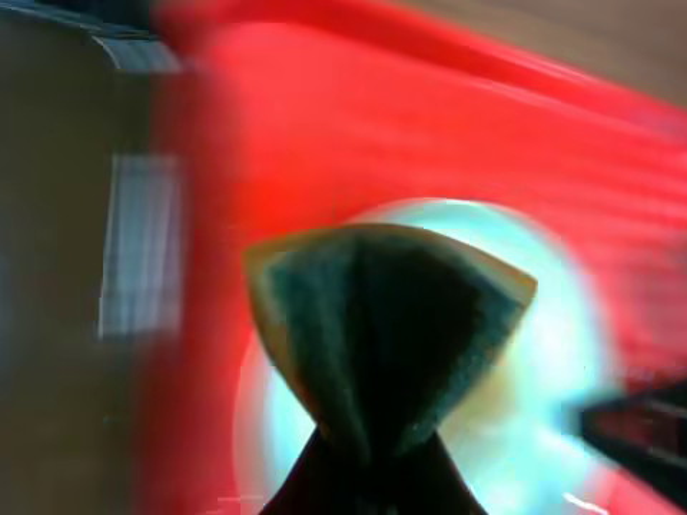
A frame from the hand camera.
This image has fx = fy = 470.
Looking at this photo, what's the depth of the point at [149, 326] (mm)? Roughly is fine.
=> 175
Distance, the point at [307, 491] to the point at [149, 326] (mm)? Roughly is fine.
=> 133
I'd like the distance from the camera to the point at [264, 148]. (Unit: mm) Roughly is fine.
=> 200
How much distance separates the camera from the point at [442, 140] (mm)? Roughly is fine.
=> 240
